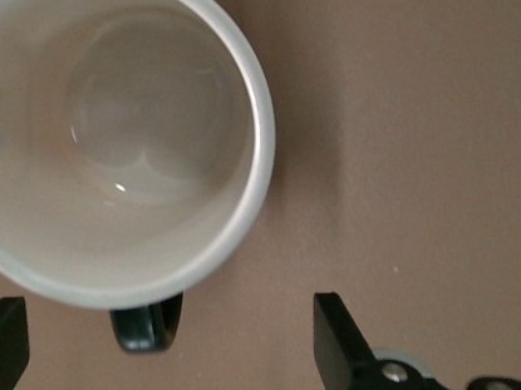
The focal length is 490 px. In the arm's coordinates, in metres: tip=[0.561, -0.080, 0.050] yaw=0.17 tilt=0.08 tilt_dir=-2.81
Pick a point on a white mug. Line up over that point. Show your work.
White mug: pixel (101, 131)
Where the gripper would land: (171, 301)
Error right in the image ≈ -0.038 m
Error up in the image ≈ 0.050 m
Image right, in the arm's axes = (cos(yaw), sin(yaw)) = (cos(0.17), sin(0.17)) = (0.986, 0.169)
Image up, in the arm's axes = (-sin(yaw), cos(yaw)) = (-0.169, 0.986)
Move = error right × image right + error up × image up = -0.038 × (0.986, 0.169) + 0.050 × (-0.169, 0.986) = (-0.046, 0.043) m
Target = tip + move = (0.561, -0.080) + (-0.046, 0.043) = (0.515, -0.037) m
Distance to move = √((-0.046)² + 0.043²) = 0.063 m
Lined up already (within 0.02 m)? 0.063 ≥ 0.02, so no
